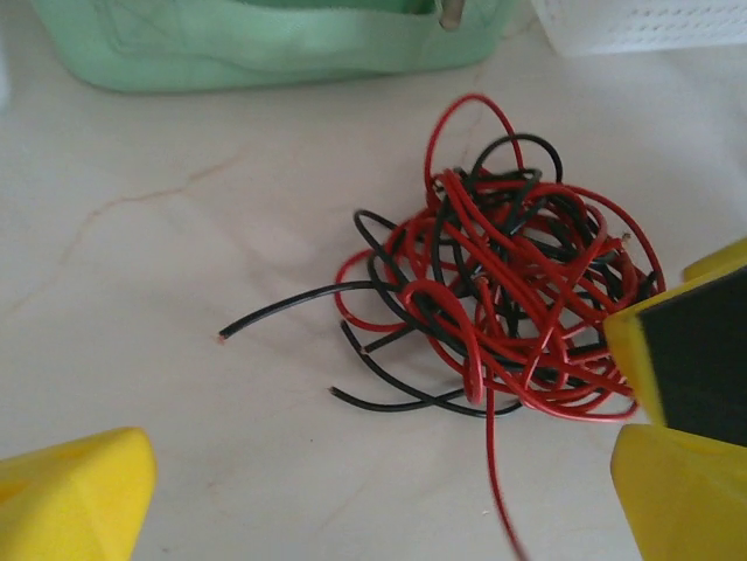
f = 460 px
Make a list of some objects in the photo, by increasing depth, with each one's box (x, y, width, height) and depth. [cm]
- tangled red black wire: [219, 94, 446, 466]; 18.8 cm
- green fabric bag: [34, 0, 482, 91]; 19.7 cm
- white plastic basket: [532, 0, 215, 56]; 26.9 cm

